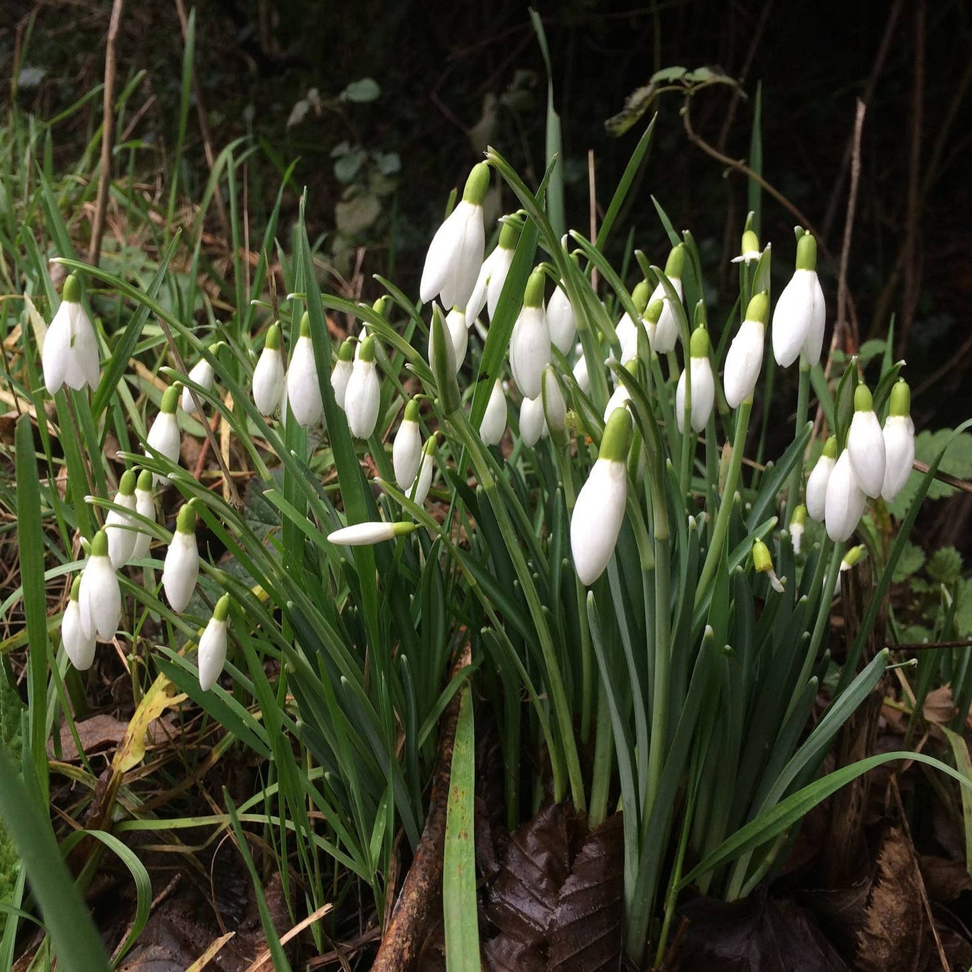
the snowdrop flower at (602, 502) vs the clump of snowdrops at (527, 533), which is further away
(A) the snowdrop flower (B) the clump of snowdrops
B
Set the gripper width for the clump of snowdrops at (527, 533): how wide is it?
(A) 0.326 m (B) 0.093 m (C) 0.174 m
C
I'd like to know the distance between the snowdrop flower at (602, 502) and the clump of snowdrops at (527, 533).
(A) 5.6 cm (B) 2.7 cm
A
